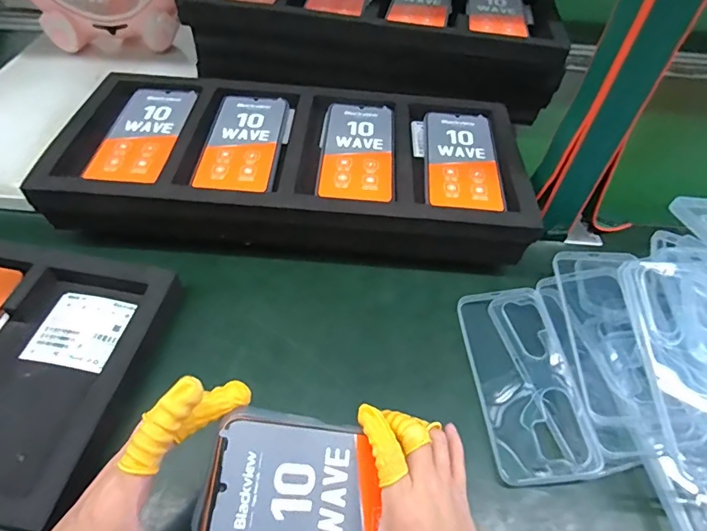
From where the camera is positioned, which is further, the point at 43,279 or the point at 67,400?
the point at 43,279

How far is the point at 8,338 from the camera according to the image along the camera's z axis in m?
0.41

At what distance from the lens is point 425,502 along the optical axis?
0.28 meters

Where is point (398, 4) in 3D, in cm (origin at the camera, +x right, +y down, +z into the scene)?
(6.1, -35.2, 61.9)

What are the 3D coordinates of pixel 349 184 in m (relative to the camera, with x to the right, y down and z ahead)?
(-0.004, -0.082, 0.465)

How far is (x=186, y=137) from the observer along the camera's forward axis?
19.49 inches

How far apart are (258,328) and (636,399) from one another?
0.33 meters

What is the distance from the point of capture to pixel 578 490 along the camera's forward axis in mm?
361

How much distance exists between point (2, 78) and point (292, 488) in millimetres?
735

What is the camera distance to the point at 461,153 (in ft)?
1.66

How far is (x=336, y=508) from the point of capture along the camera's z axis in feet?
0.93

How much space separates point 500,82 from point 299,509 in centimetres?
56.5

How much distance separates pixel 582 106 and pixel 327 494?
385 millimetres

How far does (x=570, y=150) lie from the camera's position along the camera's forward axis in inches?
17.26

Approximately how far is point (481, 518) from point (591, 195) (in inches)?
13.06

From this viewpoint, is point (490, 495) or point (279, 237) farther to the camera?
point (279, 237)

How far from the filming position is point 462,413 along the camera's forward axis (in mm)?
401

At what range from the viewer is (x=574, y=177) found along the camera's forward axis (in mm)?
458

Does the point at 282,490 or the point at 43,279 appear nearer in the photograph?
the point at 282,490

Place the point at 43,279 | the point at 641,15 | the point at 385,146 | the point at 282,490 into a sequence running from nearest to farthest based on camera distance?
the point at 282,490 → the point at 641,15 → the point at 43,279 → the point at 385,146

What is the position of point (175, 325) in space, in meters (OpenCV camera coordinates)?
(-0.170, 0.057, 0.437)

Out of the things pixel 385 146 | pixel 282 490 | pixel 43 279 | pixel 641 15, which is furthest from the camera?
pixel 385 146

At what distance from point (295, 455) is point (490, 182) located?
1.092 ft
